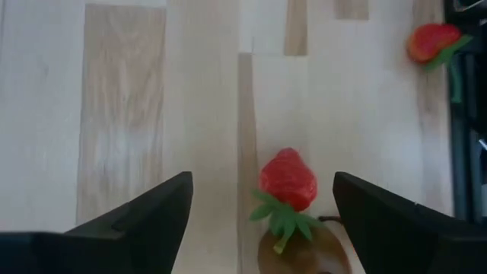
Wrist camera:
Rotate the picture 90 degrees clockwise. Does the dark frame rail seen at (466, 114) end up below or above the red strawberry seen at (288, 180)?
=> below
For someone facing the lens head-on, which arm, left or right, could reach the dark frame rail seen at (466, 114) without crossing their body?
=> left
